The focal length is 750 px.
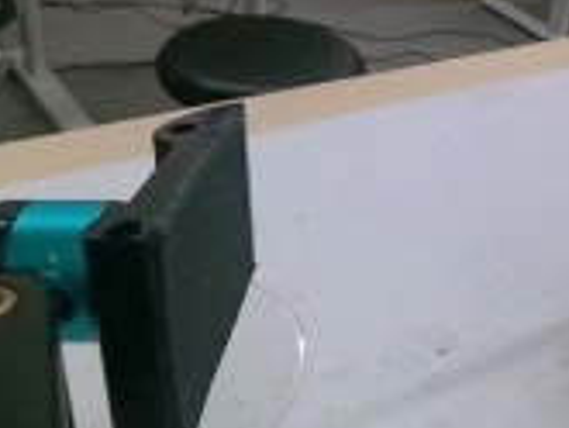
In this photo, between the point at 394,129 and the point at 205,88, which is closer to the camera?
the point at 394,129

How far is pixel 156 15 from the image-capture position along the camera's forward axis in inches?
92.26

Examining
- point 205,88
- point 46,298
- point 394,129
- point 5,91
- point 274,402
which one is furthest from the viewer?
point 5,91

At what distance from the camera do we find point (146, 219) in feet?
0.261

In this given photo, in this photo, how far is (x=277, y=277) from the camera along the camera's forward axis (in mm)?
386

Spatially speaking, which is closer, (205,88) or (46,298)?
(46,298)

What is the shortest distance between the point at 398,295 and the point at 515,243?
0.281ft

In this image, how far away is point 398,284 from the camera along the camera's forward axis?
1.257ft

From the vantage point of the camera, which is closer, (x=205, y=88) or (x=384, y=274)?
(x=384, y=274)

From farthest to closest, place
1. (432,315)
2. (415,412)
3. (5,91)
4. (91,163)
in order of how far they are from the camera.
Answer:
(5,91) → (91,163) → (432,315) → (415,412)

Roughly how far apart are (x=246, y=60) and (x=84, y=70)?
3.332 ft

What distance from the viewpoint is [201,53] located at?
3.711ft

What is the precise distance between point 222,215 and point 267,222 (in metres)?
0.325

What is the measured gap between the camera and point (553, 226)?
42.8 cm

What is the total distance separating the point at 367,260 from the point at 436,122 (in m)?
0.168

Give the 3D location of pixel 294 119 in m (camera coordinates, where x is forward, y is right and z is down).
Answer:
(0.518, 0.008, -0.066)

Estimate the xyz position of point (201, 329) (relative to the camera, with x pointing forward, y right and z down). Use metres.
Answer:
(0.090, -0.009, 0.013)

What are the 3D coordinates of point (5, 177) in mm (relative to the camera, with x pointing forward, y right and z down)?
(446, -155, -21)

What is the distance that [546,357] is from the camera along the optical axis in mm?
344

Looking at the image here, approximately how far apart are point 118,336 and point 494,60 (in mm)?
600

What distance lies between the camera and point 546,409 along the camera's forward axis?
1.050 feet

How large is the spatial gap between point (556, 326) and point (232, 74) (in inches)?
31.13

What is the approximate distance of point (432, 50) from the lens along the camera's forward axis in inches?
87.30
